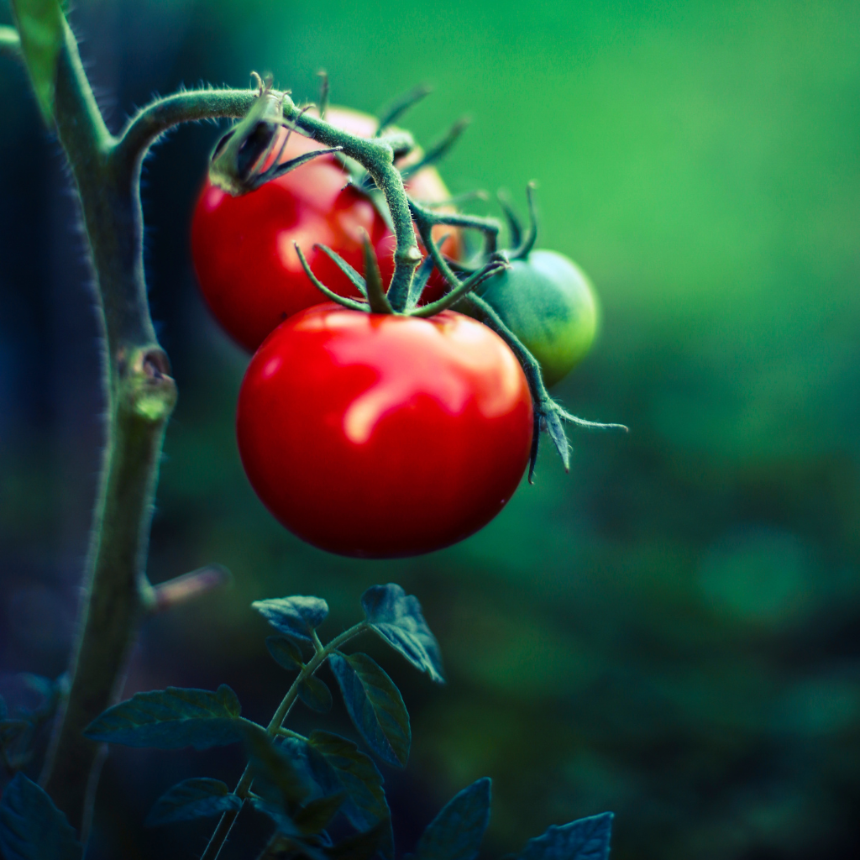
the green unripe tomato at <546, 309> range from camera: 29 centimeters
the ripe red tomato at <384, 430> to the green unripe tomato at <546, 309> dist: 6 centimeters
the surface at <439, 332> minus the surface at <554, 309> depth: -4 centimeters
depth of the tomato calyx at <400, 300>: 26 centimeters
